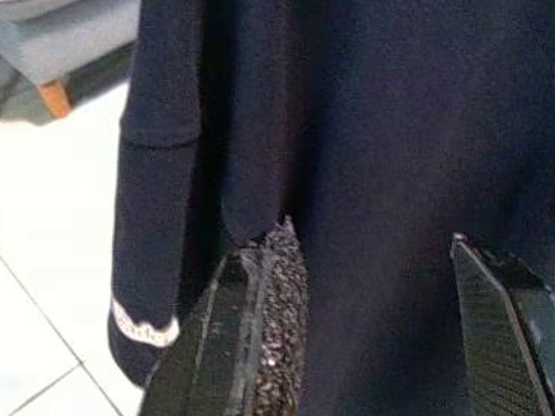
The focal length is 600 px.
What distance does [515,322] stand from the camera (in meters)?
0.082

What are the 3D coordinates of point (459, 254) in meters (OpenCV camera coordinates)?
(0.033, 0.008, 0.106)

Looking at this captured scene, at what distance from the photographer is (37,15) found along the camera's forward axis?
2.848 ft

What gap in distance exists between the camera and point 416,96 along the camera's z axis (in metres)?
0.172

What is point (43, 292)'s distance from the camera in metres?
0.922

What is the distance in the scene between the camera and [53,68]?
955 mm

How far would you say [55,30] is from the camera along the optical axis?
0.905 meters

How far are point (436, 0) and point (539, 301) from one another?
97 millimetres

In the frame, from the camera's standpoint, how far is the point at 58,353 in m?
0.872

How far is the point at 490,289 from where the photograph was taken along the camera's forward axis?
91mm

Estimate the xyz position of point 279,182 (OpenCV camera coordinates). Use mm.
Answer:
(1, -9, 199)

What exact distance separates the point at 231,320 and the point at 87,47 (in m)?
0.977

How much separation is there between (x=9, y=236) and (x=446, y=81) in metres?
0.933

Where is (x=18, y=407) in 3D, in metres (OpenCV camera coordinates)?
(-0.339, 0.262, 0.814)

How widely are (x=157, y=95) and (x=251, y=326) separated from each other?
0.103 metres

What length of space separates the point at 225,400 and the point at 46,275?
3.068 ft

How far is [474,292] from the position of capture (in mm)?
98
